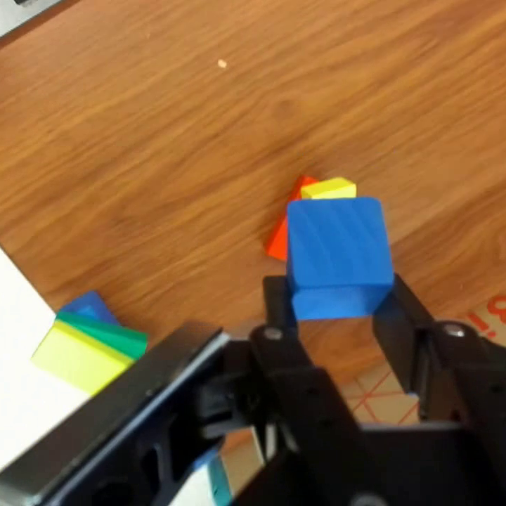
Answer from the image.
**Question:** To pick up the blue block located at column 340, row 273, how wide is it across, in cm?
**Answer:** Approx. 3cm.

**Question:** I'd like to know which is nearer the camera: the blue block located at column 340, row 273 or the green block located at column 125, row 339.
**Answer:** The blue block.

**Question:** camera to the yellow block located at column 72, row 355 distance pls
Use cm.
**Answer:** Approx. 31cm.

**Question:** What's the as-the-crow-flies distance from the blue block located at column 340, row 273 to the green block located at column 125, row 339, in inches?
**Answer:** Approx. 8in.

